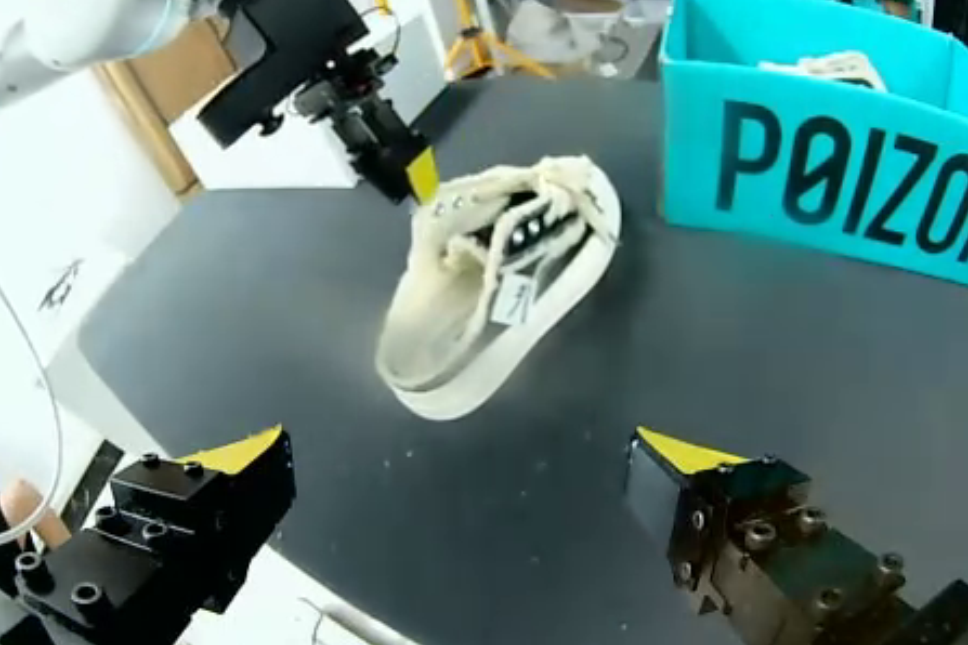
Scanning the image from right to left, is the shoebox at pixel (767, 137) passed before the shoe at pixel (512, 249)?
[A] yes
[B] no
A
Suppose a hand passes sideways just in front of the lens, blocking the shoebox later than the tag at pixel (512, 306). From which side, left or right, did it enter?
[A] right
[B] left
B
